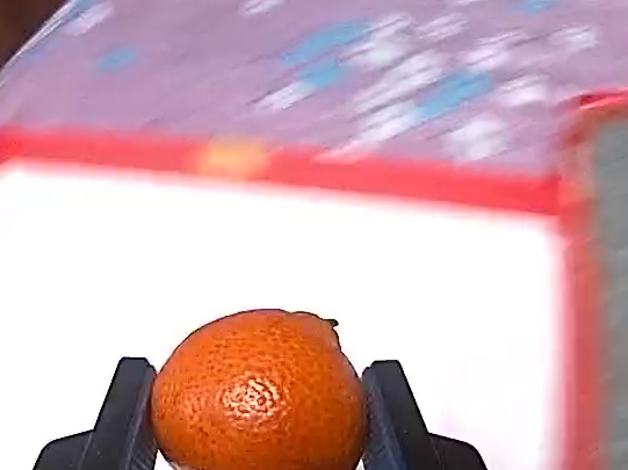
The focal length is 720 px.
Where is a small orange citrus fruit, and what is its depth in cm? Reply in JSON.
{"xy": [254, 405], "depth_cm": 10.2}
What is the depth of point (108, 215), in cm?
30.0
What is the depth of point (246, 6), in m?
0.423
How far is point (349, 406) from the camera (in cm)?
10.6
